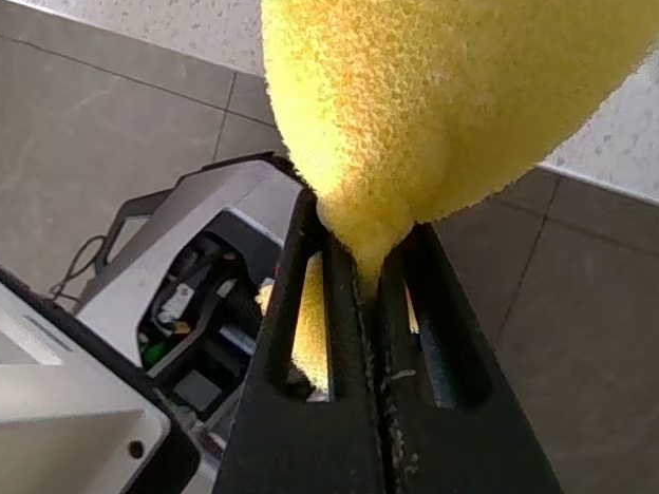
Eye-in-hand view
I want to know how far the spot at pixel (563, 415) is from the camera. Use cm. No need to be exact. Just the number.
124
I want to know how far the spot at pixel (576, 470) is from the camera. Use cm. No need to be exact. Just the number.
125
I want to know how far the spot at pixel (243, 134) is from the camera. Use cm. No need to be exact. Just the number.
137
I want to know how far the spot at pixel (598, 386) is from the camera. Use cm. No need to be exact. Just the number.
121
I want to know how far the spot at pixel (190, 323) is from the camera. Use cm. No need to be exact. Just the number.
118
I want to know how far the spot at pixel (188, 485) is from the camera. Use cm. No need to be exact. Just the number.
43
